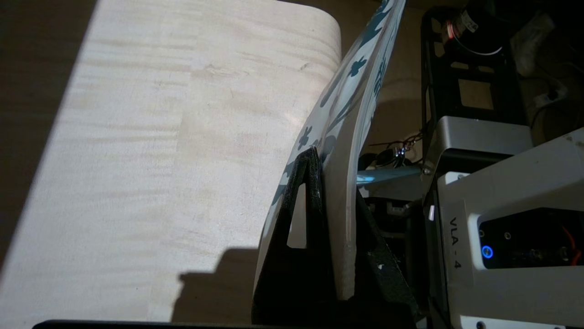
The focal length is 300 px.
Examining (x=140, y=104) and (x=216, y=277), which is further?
(x=140, y=104)

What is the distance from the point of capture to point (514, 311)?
0.904 feet

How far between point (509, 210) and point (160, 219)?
33.7cm

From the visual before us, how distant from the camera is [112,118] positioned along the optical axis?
208mm

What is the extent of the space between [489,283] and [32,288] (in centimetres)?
38.4

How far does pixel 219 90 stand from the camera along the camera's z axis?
0.754 ft

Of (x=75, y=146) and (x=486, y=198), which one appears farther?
(x=486, y=198)

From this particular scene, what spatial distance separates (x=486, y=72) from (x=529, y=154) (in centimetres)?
26.8

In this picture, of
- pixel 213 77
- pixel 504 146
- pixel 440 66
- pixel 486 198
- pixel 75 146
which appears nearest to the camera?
pixel 75 146

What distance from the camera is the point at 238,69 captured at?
23.9cm

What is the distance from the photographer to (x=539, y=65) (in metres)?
1.357

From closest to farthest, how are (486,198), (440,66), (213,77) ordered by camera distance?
(213,77) → (486,198) → (440,66)

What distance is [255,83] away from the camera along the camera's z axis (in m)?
0.238

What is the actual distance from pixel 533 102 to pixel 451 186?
132.3 cm

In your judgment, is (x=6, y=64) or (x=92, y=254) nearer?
(x=92, y=254)

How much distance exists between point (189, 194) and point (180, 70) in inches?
3.96

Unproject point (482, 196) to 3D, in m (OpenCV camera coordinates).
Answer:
(0.212, 0.029, 0.333)

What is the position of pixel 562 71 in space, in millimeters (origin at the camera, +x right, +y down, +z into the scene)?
(1240, -457, 1358)

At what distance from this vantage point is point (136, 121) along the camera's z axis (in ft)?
0.690

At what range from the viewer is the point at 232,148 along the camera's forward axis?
8.51 inches

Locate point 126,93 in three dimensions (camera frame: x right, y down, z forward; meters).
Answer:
(-0.123, -0.056, 0.216)

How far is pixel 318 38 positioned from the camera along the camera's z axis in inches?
10.48

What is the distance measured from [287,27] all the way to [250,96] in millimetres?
80
